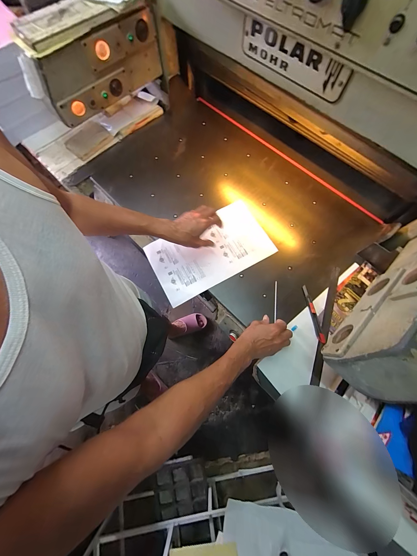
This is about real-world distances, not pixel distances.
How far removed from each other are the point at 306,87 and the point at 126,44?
54.6 centimetres

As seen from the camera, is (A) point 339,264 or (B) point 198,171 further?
(B) point 198,171

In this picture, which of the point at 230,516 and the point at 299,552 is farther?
the point at 230,516

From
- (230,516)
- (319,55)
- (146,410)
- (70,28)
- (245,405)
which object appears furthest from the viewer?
(245,405)

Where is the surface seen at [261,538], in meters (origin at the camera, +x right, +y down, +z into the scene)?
(0.182, 0.895, 0.708)

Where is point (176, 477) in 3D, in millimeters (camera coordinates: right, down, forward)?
(-169, 1041, 1073)

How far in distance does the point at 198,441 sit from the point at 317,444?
2.147 feet

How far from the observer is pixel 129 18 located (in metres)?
0.564

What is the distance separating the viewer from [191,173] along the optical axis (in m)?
0.728

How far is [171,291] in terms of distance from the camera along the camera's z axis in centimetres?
59.4

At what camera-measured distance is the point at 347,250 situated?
63.2cm

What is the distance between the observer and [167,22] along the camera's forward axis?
62.2cm

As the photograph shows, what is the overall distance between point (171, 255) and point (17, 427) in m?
0.506

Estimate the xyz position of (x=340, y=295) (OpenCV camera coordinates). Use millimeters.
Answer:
(374, 50, 585)

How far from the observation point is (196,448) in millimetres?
1188

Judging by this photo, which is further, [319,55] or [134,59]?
[134,59]

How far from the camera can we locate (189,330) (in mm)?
1396

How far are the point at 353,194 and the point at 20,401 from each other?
2.977ft

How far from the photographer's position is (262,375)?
1.721ft

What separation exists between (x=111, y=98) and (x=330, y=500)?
6.158 feet

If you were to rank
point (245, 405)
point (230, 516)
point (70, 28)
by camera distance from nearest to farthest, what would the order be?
point (70, 28) → point (230, 516) → point (245, 405)

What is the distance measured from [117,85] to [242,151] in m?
0.450

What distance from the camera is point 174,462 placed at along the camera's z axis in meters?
1.085
